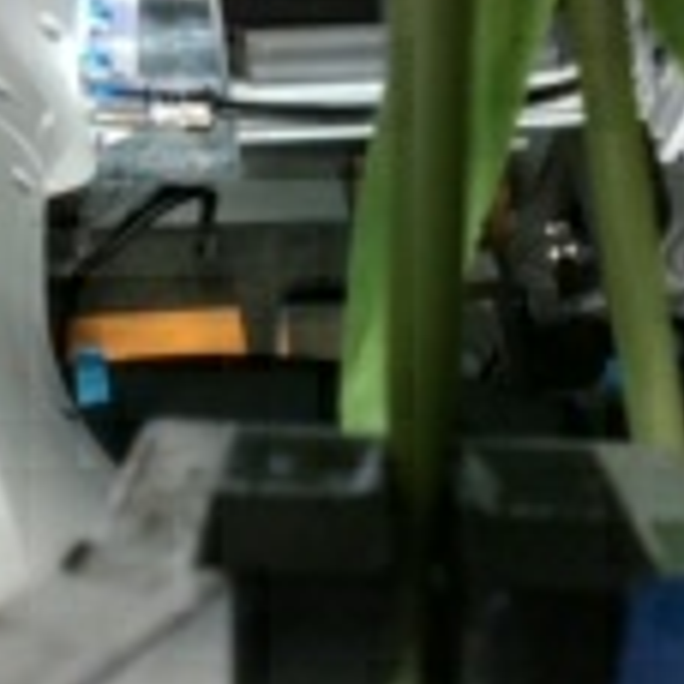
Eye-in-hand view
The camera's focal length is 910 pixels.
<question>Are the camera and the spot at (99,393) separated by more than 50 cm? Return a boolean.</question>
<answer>true</answer>
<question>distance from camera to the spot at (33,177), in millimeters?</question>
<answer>373</answer>
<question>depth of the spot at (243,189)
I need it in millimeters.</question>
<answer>1663</answer>
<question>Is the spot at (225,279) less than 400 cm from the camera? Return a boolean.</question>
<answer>true</answer>
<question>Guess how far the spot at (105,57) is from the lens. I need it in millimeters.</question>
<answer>440</answer>
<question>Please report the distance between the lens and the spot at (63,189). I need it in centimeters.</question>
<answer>51.5</answer>
